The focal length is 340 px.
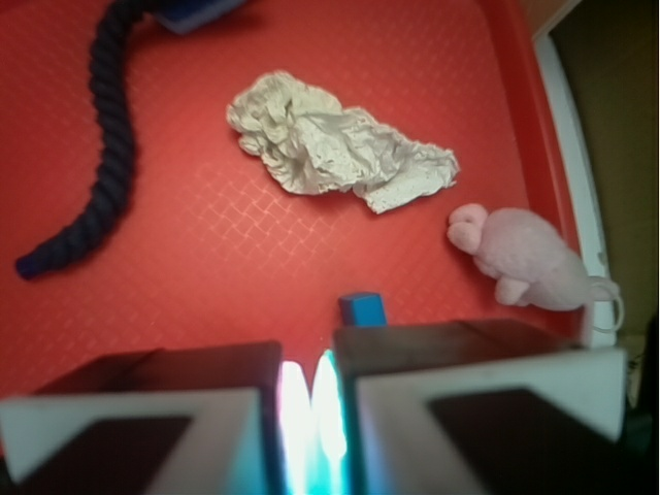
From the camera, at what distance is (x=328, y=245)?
0.597ft

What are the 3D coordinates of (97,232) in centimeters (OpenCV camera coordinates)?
(-10.5, -1.0, 16.1)

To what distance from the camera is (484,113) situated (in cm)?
20.5

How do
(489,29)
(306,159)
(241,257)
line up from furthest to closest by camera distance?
(489,29) > (241,257) > (306,159)

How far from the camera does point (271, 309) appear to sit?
0.573 ft

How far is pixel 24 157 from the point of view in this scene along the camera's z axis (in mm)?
169

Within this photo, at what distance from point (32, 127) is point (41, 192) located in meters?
0.039

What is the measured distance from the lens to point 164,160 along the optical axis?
0.178m

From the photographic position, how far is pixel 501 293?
0.549ft

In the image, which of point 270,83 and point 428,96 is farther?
point 428,96

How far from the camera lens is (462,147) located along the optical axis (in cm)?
20.0

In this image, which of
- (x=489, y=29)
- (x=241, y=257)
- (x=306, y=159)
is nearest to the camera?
(x=306, y=159)

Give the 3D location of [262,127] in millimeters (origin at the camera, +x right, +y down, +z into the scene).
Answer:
(-25, -62, 167)

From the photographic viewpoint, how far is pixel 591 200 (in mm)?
213

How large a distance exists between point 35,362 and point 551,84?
35.2 cm

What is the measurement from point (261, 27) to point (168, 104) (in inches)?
2.84

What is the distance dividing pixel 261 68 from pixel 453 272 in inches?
6.26

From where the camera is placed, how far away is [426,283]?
0.612 ft

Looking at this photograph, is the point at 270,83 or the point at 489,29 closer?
the point at 270,83

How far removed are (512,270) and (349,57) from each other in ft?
0.494

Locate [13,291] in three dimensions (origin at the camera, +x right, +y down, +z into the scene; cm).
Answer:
(-15.3, 2.0, 16.1)

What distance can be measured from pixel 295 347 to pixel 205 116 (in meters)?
0.133

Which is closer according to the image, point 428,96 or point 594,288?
point 594,288
